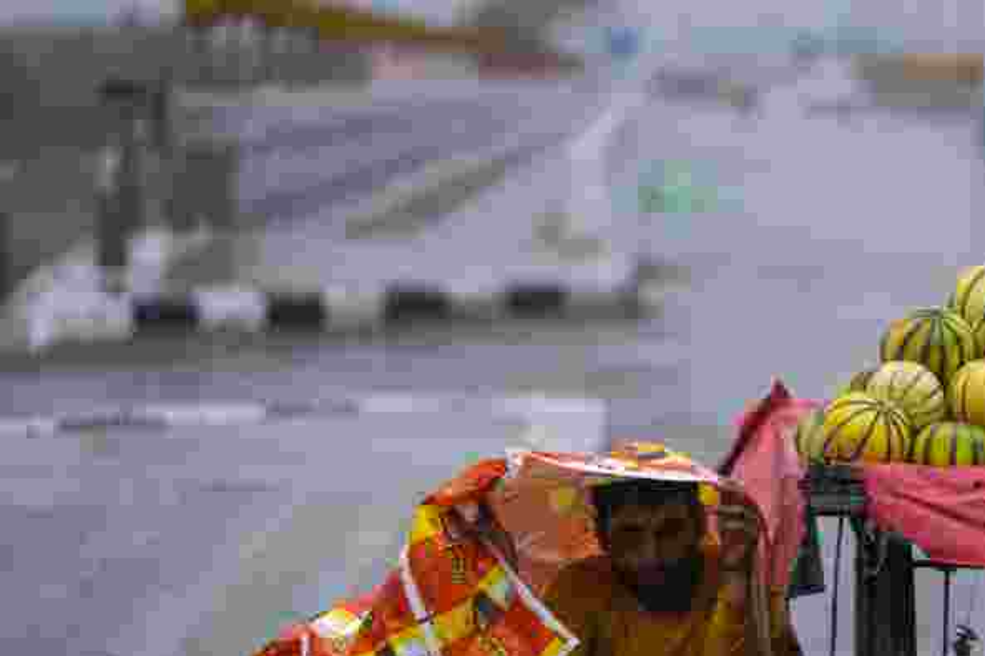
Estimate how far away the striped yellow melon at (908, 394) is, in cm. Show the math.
Edges: (875, 366), (943, 415)
True size ≈ 16.3 cm
Size in pixels = √((943 − 875)² + (415 − 366)²) = 84 px
Focal length ≈ 6710 px
Distance = focal length × true size / size in pixels = 6710 × 16.3 / 84 = 1302.1 cm
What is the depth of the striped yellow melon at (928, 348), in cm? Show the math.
Edges: (879, 345), (976, 345)
True size ≈ 19.6 cm
Size in pixels = 976 − 879 = 97 px
Distance = focal length × true size / size in pixels = 6710 × 19.6 / 97 = 1355.8 cm
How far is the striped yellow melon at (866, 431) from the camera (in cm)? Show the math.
Edges: (822, 428), (911, 428)
True size ≈ 17.0 cm
Size in pixels = 911 − 822 = 89 px
Distance = focal length × true size / size in pixels = 6710 × 17.0 / 89 = 1281.7 cm
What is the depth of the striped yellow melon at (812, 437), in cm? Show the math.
Edges: (812, 405), (812, 463)
True size ≈ 11.0 cm
Size in pixels = 463 − 405 = 58 px
Distance = focal length × true size / size in pixels = 6710 × 11.0 / 58 = 1272.6 cm
